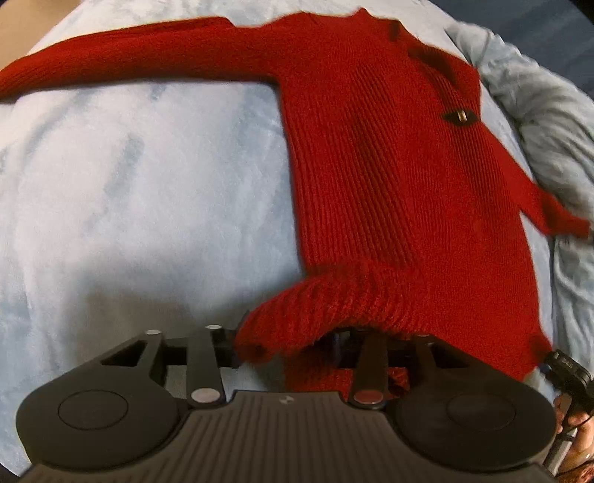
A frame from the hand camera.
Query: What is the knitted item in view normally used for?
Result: It is normally worn on the upper body to keep a person warm.
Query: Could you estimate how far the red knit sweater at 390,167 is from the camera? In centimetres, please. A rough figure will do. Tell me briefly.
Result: Roughly 22 centimetres from the viewpoint.
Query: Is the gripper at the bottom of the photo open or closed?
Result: The gripper is open, with its two jaws apart.
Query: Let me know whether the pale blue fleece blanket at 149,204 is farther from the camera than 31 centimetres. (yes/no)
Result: no
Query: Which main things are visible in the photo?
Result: A red sweater, a pale blue blanket, a black gripper, and part of a hand holding a device.
